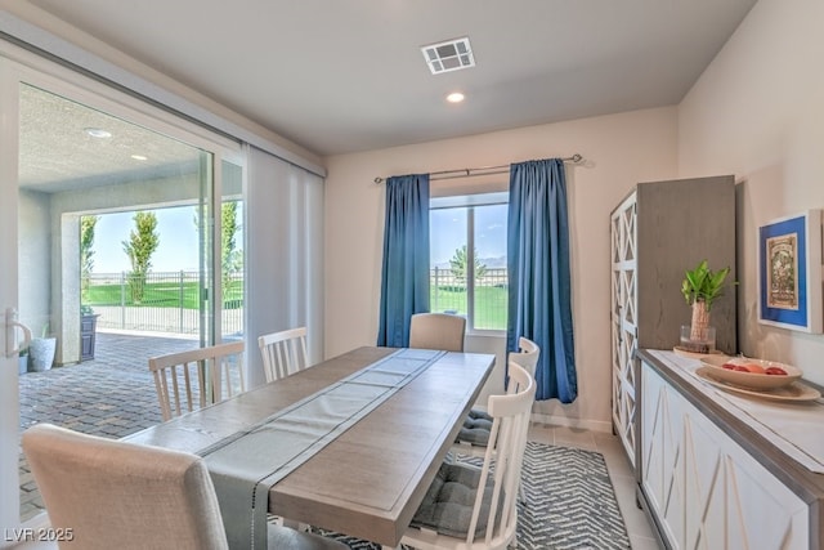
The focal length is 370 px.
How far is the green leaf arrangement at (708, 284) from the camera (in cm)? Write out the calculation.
Opposite edges: (705, 260), (693, 305)
Real span ≈ 22.5 cm
Span in the image = √((705 − 693)² + (305 − 260)²) = 47 px
Distance = focal length × real span ÷ span in the image = 370 × 22.5 ÷ 47 = 177.1 cm
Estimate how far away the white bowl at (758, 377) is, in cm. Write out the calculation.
Opposite edges: (700, 361), (800, 377)
Real span ≈ 33.9 cm
Span in the image = √((800 − 700)² + (377 − 361)²) = 101 px
Distance = focal length × real span ÷ span in the image = 370 × 33.9 ÷ 101 = 124.2 cm
